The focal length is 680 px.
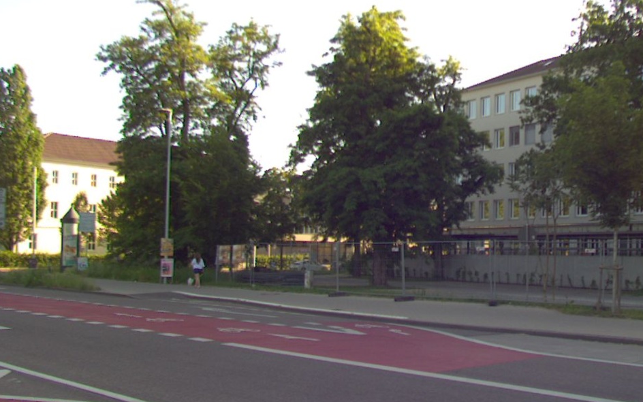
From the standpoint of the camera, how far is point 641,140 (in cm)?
1644

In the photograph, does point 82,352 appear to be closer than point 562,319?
Yes

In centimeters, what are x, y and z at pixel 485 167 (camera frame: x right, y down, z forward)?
(1257, -255, 5112)

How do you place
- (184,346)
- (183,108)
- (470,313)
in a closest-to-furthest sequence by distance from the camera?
(184,346)
(470,313)
(183,108)

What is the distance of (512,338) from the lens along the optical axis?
13705 mm

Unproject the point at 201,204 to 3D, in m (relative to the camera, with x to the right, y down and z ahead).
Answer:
(-5.99, 0.18, 36.00)

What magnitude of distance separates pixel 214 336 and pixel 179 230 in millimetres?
33151

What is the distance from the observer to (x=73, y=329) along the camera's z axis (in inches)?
561

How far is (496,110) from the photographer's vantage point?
204ft

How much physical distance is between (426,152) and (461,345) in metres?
23.4

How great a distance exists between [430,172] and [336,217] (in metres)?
5.37

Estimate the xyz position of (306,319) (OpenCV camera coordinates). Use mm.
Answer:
(-397, 3205, 18983)

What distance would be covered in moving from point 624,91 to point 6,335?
14.5 meters

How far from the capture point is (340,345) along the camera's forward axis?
11.7m

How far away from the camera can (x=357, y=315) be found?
63.1 ft

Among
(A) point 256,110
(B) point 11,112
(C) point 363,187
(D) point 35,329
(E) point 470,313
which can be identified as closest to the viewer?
(D) point 35,329

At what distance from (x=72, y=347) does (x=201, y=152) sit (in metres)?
27.0

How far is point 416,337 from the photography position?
44.5ft

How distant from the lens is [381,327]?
16.6 m

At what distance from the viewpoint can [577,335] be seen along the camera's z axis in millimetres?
13533

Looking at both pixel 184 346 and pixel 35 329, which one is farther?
pixel 35 329

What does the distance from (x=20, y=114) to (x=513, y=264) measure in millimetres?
58530

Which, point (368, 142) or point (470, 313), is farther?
point (368, 142)
